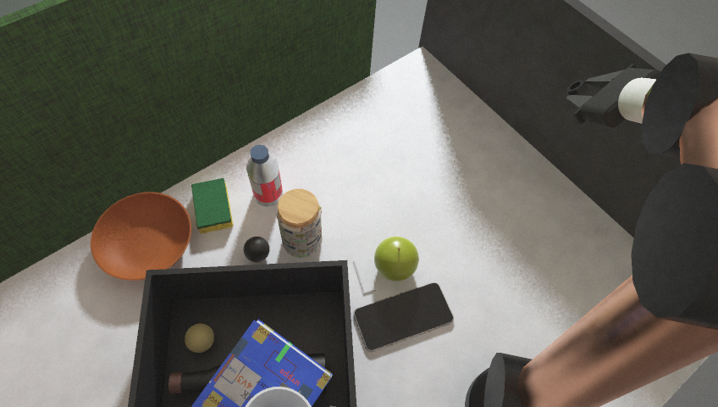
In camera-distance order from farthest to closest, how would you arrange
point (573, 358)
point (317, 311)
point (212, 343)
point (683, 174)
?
point (317, 311), point (212, 343), point (573, 358), point (683, 174)

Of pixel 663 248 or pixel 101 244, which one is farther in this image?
pixel 101 244

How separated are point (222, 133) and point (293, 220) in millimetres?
554

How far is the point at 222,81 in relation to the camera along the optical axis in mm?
1139

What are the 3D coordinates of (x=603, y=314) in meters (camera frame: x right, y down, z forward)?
(0.216, 0.098, 0.456)

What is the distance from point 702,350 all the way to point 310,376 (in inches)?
19.19

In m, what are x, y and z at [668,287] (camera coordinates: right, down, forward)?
(0.199, 0.054, 0.333)

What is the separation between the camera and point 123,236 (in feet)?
3.010

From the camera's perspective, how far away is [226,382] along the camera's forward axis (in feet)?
2.356

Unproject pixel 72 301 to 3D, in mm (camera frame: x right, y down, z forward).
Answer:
(-479, 163, 863)

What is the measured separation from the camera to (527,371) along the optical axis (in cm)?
62.8

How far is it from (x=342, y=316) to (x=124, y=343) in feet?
1.164

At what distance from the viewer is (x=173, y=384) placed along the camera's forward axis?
0.761m

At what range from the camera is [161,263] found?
89.4 centimetres

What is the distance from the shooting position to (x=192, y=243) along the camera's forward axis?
92.2 cm

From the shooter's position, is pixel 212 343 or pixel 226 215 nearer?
pixel 212 343

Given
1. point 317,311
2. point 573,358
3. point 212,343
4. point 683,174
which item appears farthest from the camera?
point 317,311

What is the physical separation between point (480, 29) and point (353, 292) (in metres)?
0.560

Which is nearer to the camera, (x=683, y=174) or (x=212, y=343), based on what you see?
(x=683, y=174)

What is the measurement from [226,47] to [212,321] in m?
0.565

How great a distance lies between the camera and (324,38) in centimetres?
125.2

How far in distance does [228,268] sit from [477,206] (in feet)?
1.577

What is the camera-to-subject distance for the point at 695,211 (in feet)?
1.048
